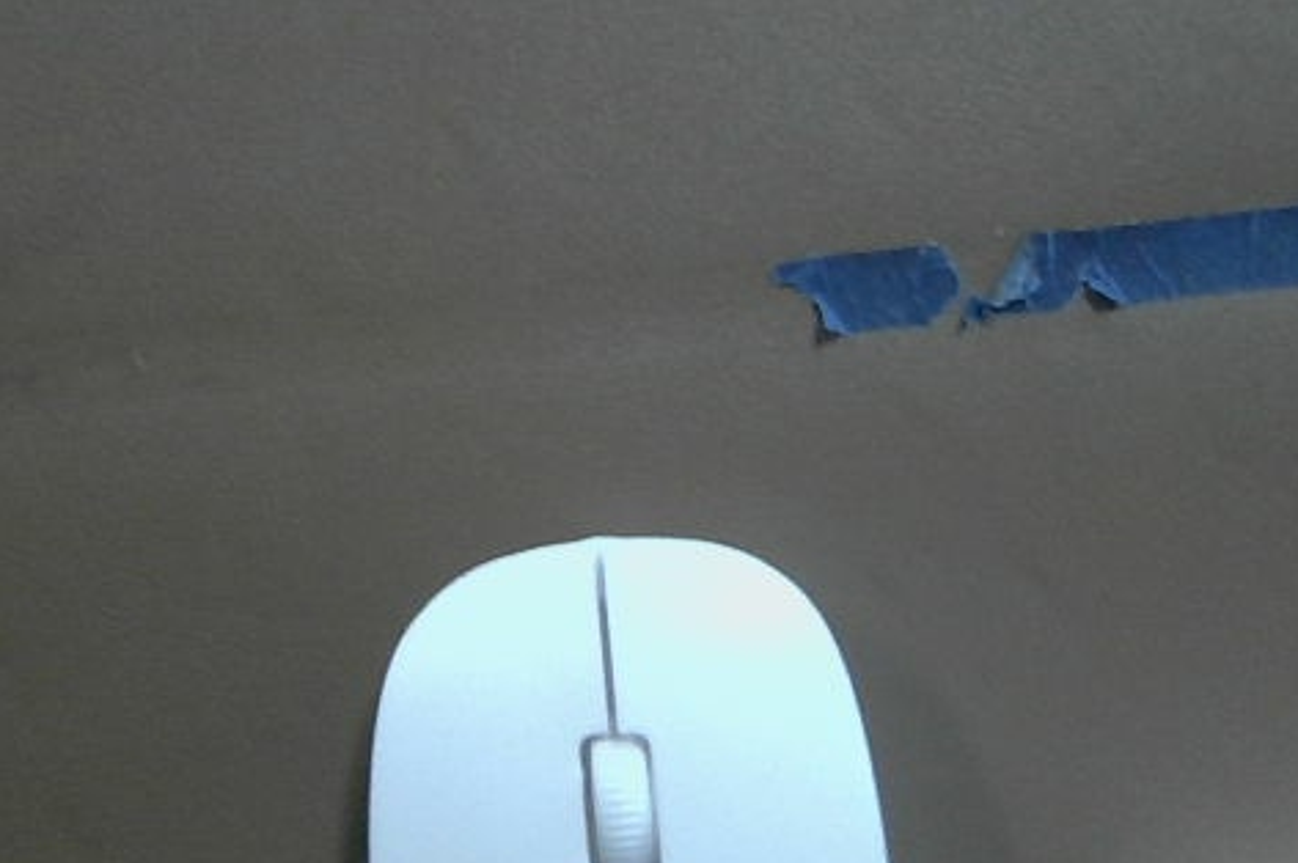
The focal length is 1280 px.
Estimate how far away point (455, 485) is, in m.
0.160
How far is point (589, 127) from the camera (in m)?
0.161
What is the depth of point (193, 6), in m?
0.163
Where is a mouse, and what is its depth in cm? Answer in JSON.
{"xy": [622, 746], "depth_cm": 14.8}
